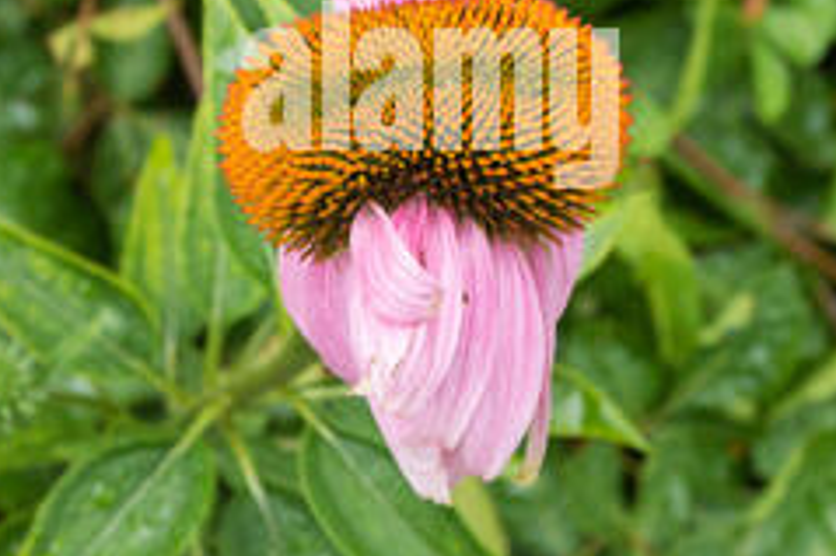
From the camera's point of view, which is nearer: the coneflower flower at 424,176 or the serrated leaf at 103,536?
The coneflower flower

how long is the orange and green disc florets at 424,120 actually, not in the image
5.1 cm

Please give distance of the orange and green disc florets at 424,120 from the serrated leaf at 103,536.
9.9 cm

